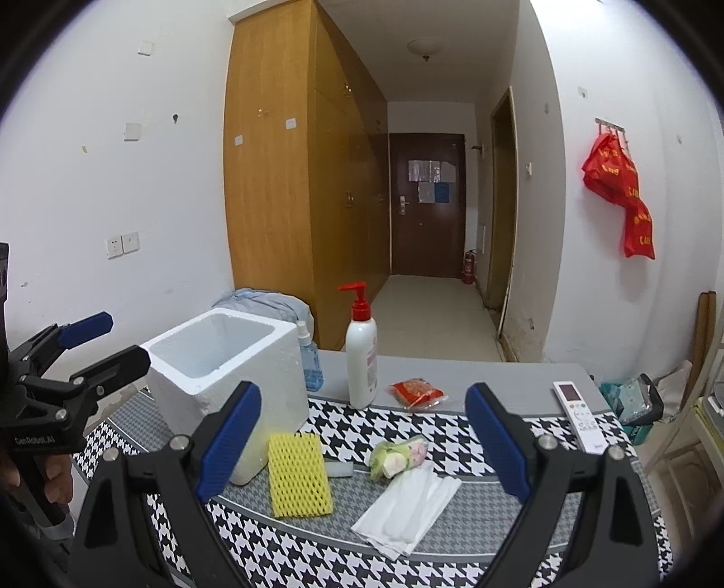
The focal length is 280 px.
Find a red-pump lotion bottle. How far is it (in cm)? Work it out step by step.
Location: (361, 358)
Endpoints: (344, 347), (377, 344)
Size in the image = sqrt((377 - 344)^2 + (347 - 344)^2) = 33 px
True size: about 4.9 cm
Distance = focal length * true size / size in the image = 280 * 4.9 / 33 = 41.6 cm
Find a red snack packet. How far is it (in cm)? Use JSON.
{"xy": [416, 391], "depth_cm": 42.6}
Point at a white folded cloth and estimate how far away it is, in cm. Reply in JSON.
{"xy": [407, 502], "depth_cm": 24.9}
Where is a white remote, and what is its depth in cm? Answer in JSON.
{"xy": [579, 414], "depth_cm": 32.0}
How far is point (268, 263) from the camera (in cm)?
156.2
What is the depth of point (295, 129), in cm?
122.3
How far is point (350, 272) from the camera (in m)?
2.191
